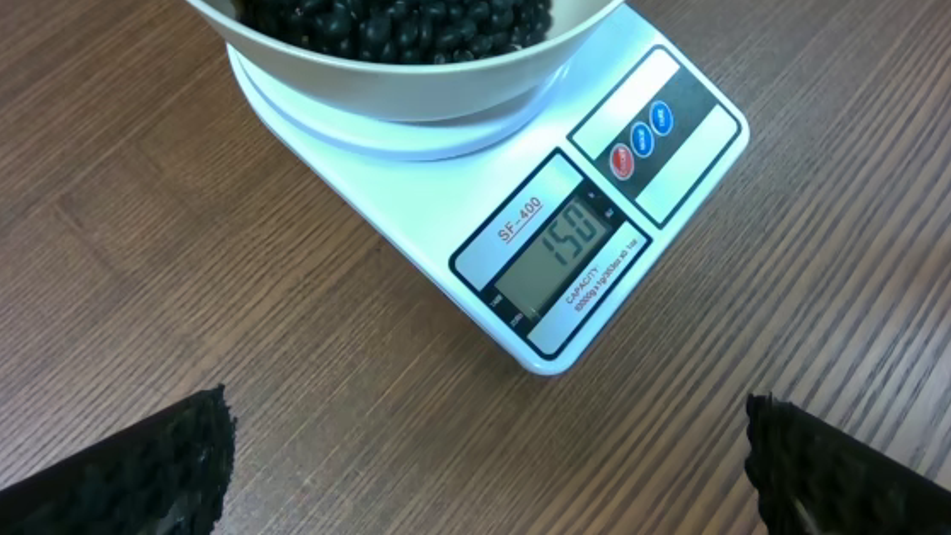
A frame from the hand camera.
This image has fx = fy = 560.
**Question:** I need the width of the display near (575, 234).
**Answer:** 2.0 cm, roughly.

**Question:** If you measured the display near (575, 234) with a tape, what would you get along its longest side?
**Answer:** 5.0 cm or so.

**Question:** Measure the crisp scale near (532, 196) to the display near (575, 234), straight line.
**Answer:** About 2.3 cm, straight-line.

